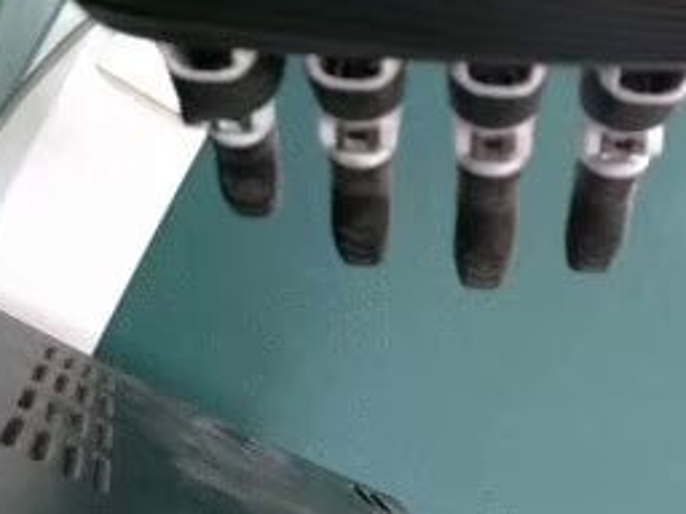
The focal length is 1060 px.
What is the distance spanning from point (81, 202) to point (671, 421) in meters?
0.51

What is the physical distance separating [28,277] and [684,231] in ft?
1.69

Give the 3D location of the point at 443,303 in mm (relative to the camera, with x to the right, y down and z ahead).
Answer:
(77, 36, 807)

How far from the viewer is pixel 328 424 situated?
80.0 cm

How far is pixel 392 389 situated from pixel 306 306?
0.09 metres

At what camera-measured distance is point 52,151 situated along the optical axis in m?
0.71

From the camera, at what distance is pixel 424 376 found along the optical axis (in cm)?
81.0

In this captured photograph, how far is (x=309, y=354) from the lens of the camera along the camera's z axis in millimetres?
791

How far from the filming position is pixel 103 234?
2.394 feet

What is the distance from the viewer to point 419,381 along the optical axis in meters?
0.81

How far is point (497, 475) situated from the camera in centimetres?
83.2

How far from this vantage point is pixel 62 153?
0.71m

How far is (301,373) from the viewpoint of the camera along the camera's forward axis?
2.599 feet

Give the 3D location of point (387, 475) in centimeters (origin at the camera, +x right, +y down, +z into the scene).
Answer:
(3.4, 17.1, 81.4)

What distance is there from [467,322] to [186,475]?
0.46 m

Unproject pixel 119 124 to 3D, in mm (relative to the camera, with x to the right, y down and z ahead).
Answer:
(-156, -93, 725)
